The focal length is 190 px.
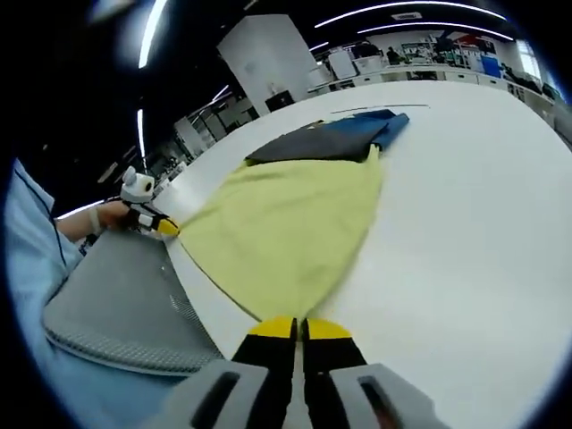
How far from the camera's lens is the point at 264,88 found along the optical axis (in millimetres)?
2387

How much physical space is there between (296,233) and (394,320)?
115 millimetres

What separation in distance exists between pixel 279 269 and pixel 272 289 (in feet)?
0.060

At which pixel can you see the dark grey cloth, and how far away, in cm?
[313,143], 30.4 cm

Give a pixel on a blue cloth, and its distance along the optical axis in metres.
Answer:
(382,125), 0.237 metres

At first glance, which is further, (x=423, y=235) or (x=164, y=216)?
(x=164, y=216)

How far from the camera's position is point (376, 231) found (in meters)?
0.138

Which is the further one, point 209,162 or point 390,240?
point 209,162

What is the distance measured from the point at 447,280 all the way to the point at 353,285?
0.063 metres

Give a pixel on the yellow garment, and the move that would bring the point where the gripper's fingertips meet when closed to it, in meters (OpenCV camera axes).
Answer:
(286,223), offset (-0.021, -0.061, 0.066)

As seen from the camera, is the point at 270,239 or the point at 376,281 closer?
the point at 376,281

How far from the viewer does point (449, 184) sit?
13.1 cm

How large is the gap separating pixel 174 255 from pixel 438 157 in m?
0.433

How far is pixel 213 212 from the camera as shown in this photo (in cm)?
31.9

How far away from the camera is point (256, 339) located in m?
0.081

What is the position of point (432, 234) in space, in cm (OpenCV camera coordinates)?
(9.7, 0.4, 11.0)

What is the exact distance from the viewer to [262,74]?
2.183 m

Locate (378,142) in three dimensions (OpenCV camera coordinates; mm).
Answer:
(107, -113, 211)

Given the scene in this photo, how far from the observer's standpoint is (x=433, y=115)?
0.245 meters

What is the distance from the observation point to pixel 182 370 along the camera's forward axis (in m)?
0.094

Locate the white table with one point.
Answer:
[465,250]
